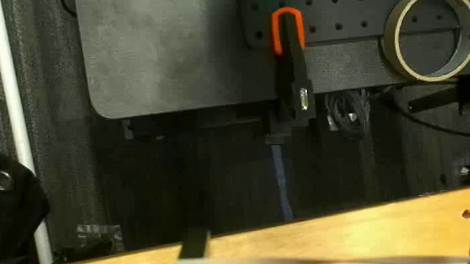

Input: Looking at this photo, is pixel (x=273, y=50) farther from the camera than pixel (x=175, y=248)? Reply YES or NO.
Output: YES.
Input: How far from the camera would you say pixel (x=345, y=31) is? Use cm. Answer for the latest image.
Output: 50.6
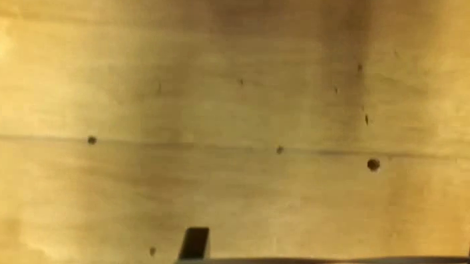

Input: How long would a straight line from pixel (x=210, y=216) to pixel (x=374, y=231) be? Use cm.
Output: 11.9
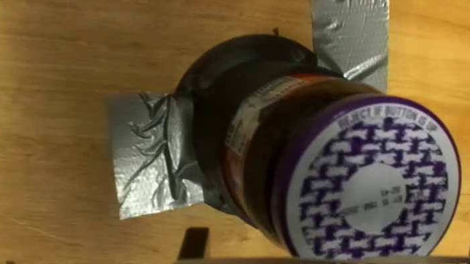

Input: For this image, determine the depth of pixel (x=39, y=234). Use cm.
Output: 26.2
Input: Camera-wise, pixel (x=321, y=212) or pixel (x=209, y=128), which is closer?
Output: pixel (x=321, y=212)
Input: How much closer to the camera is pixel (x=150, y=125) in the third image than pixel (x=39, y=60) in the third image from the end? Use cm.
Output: 96.2
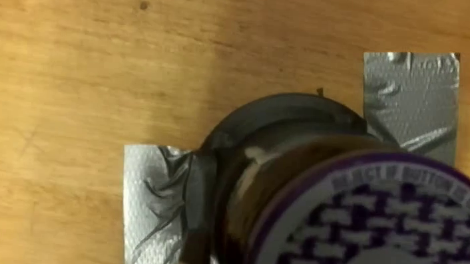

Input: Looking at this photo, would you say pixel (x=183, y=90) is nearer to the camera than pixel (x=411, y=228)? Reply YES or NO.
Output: NO.
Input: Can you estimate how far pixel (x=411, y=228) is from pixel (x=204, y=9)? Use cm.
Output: 15.8
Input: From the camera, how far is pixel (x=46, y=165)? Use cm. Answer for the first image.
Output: 120.6
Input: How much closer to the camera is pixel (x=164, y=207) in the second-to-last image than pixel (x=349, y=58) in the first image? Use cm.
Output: 24.0
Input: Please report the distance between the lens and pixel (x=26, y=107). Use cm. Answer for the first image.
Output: 121.4
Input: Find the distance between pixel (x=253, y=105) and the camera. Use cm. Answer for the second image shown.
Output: 33.7
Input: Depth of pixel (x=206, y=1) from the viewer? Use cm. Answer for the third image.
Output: 26.3
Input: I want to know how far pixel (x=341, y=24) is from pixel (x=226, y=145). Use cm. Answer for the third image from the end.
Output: 11.3
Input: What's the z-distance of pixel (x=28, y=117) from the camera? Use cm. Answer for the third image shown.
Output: 25.1
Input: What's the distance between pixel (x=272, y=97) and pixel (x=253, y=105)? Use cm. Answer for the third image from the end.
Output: 1.4
